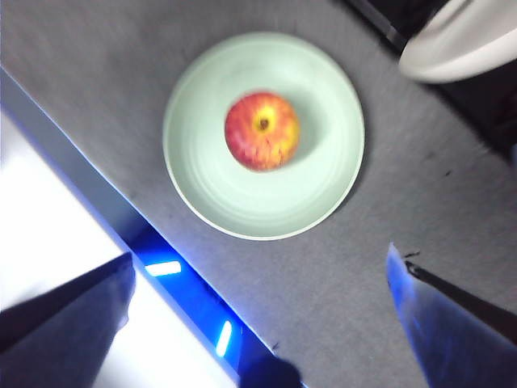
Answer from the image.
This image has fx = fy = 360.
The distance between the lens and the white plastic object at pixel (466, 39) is 9.9 inches.
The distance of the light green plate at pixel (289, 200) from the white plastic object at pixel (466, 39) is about 8.0 inches.
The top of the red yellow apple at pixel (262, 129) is 2.7 inches above the table.
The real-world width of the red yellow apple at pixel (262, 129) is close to 2.6 inches.
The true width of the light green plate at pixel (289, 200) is 7.9 inches.
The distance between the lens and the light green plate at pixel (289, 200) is 14.8 inches.
